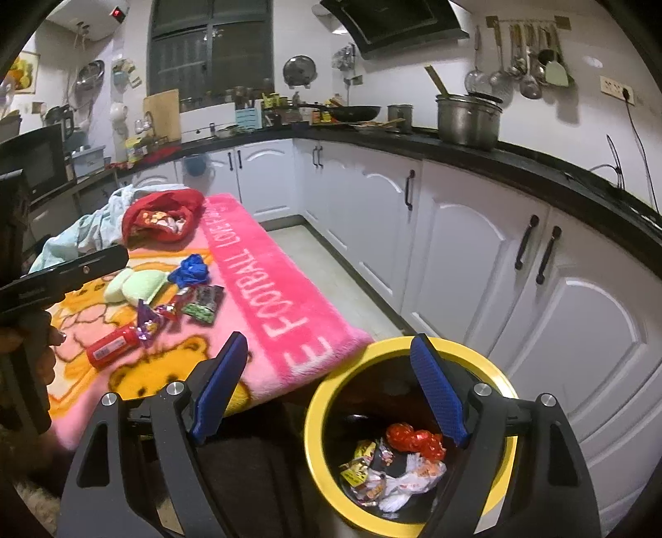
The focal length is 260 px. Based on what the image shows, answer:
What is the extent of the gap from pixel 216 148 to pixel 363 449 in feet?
5.664

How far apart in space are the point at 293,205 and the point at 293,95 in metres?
1.066

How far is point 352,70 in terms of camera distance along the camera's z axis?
158.5cm

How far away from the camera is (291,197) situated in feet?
5.932

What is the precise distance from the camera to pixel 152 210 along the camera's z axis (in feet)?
1.609

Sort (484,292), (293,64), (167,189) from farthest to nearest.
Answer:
1. (293,64)
2. (167,189)
3. (484,292)

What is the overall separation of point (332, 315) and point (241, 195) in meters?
1.565

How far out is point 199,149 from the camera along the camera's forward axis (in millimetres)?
1362

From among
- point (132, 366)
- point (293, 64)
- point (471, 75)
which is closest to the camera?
point (132, 366)

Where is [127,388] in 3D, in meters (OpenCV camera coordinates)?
(-0.244, 0.142, 0.209)

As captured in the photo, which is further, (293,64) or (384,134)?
(293,64)

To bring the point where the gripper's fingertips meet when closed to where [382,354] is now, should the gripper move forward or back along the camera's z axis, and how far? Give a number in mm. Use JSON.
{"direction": "forward", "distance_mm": 196}

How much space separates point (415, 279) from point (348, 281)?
1.811 feet

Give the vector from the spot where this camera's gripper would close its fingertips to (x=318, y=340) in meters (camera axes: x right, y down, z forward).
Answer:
(-0.014, 0.045, 0.164)

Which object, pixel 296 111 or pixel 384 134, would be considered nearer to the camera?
pixel 384 134

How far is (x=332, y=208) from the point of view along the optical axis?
4.395 feet

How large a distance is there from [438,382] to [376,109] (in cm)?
152.3

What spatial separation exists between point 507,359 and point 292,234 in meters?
1.602

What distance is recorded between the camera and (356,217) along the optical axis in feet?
3.638

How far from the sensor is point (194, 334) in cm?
29.6

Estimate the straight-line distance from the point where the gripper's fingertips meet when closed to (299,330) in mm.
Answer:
183

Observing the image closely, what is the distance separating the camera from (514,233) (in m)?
0.435

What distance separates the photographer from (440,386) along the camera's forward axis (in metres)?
0.082

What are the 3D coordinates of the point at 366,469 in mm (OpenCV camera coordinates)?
(64, 340, 335)

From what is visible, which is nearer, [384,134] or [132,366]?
[132,366]

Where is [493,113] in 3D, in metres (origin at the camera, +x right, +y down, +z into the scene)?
(0.500, -0.480, 0.536)

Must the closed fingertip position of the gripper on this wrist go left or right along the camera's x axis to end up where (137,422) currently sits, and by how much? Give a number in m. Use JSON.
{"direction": "left", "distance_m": 0.066}
